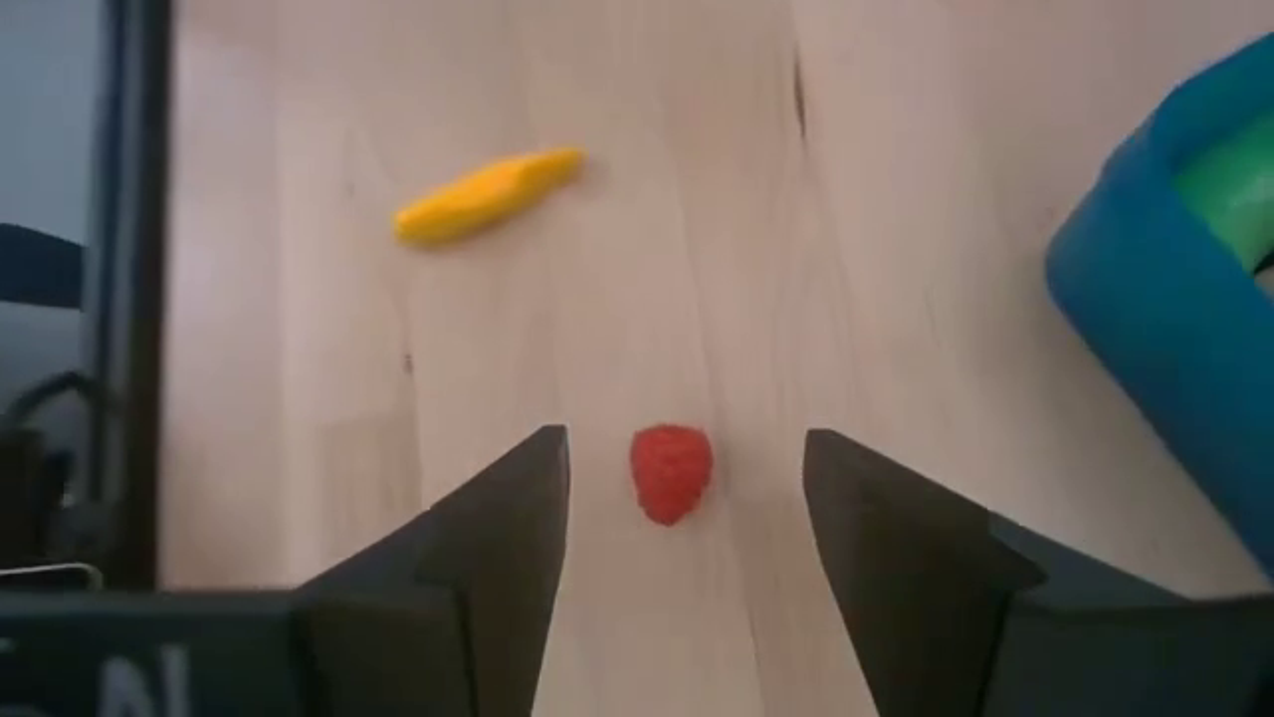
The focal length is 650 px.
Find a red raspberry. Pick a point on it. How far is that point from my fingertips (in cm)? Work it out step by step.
Where the fingertips would meet: pixel (697, 467), depth ≈ 10.9 cm
Red raspberry: pixel (673, 475), depth ≈ 17.9 cm
Ahead = object depth - fingertip depth = 17.9 - 10.9 = 7.0 cm
Right of the fingertips ≈ 0.0 cm
Down from the fingertips ≈ 1.4 cm
Straight-line distance = √(ahead² + right² + down²) = √(7.0² + 0.0² + 1.4²) = 7.1 cm
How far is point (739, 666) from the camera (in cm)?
18.5
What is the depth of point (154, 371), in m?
0.237
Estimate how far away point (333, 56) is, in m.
0.253
